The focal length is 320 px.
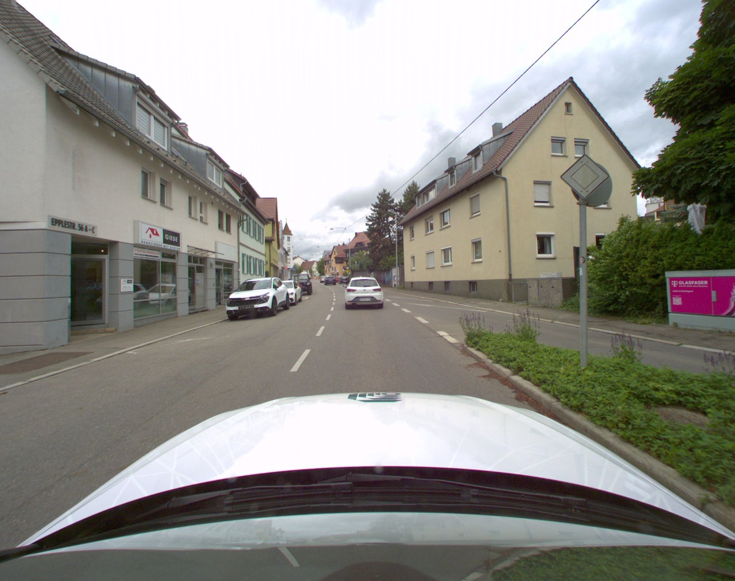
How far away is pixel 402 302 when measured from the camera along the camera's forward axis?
61.0 ft

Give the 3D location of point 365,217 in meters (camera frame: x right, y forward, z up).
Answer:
(-0.23, 41.20, 9.29)

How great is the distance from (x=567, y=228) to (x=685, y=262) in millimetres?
9918

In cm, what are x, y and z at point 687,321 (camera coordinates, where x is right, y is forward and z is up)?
(849, 858, -80)

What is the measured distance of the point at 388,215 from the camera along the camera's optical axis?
38.8 metres

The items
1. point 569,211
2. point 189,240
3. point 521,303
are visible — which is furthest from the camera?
point 569,211

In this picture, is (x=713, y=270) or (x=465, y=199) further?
(x=465, y=199)

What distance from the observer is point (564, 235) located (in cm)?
1777

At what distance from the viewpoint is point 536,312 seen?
42.1ft

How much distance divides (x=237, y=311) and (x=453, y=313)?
27.8ft

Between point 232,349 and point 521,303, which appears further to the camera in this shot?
point 521,303

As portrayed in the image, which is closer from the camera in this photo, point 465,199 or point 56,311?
point 56,311

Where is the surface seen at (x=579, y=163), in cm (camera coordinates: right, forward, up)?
(278, 412, 164)

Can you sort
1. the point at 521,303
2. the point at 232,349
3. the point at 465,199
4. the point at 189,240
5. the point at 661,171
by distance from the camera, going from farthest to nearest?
the point at 465,199 → the point at 521,303 → the point at 189,240 → the point at 661,171 → the point at 232,349

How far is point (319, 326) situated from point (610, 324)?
8781mm

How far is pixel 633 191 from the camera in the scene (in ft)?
33.7

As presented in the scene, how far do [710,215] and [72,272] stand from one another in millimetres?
18178

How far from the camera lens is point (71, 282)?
865 centimetres

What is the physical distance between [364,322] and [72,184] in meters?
8.87

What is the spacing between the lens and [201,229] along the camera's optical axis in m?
16.2

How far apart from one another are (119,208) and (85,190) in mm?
1376

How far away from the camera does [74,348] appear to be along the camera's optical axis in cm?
816

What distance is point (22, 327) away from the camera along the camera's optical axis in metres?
7.93
